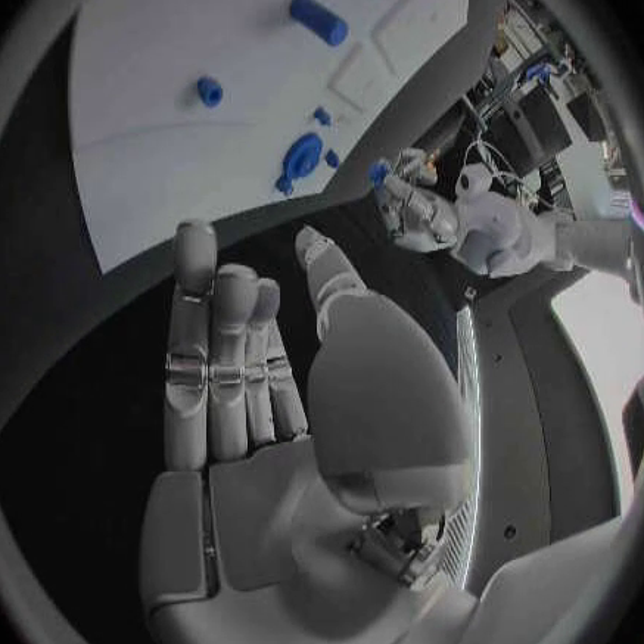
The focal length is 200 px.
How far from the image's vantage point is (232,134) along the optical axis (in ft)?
0.433

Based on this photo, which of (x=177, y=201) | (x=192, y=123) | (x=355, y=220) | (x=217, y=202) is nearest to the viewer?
(x=192, y=123)

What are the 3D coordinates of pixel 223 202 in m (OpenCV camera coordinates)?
(-0.114, -0.113, 0.199)

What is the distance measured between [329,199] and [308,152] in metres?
0.302

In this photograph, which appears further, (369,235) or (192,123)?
(369,235)

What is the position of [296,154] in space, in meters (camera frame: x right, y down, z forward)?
(-0.028, -0.163, 0.207)

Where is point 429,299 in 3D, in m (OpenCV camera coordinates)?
(1.203, -0.199, 2.045)

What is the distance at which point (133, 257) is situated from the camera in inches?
5.67

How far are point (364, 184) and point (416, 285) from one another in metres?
1.545

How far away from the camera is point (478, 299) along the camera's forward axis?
7.476 feet

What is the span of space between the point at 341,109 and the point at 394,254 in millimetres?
1768

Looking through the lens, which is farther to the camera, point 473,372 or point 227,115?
point 473,372

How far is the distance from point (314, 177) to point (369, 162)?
234 millimetres

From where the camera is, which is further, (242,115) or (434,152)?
(434,152)

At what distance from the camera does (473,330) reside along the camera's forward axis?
2.111 meters

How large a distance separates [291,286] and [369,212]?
1308mm

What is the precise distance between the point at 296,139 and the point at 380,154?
0.363m

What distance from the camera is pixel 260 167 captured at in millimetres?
197

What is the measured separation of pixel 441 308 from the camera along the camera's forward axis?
7.364 ft

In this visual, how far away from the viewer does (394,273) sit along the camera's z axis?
5.461 feet

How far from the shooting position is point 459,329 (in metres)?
2.361

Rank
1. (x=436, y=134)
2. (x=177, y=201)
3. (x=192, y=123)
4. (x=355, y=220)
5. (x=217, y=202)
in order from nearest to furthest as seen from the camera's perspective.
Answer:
(x=192, y=123)
(x=177, y=201)
(x=217, y=202)
(x=436, y=134)
(x=355, y=220)

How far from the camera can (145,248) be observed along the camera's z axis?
14.7 centimetres
